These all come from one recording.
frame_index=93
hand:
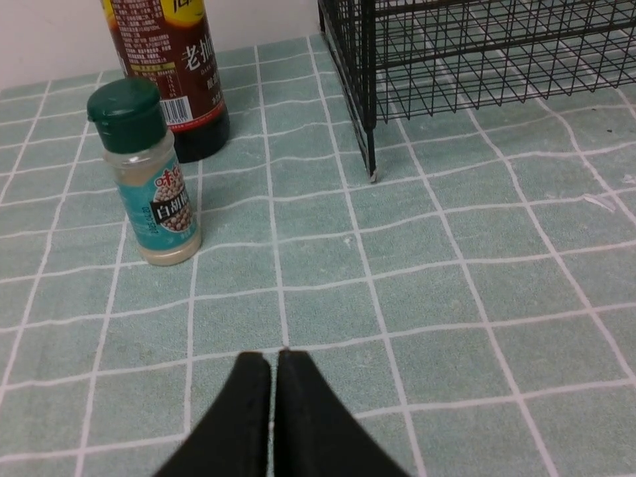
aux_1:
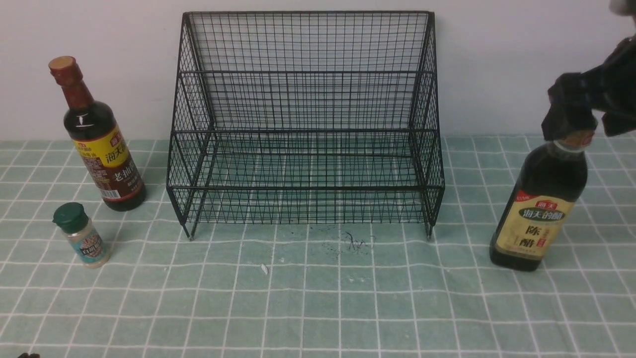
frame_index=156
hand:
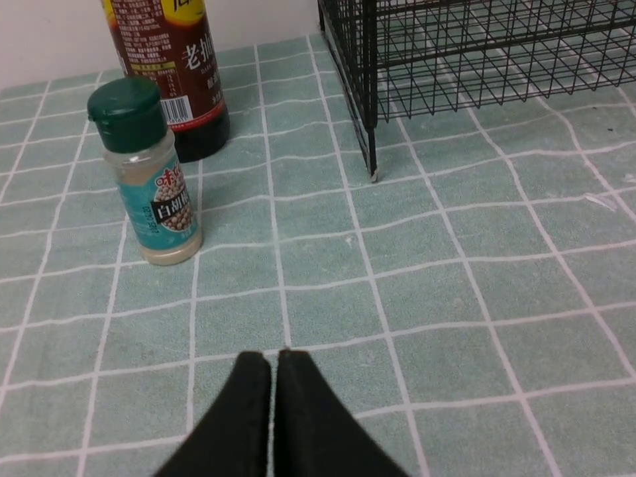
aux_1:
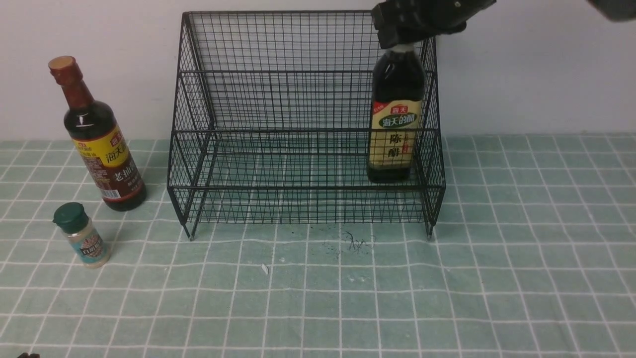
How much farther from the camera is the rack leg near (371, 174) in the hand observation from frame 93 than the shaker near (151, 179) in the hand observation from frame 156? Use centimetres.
6.9
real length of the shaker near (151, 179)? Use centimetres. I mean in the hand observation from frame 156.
10.6
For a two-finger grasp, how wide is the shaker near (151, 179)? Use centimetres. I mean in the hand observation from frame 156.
3.4
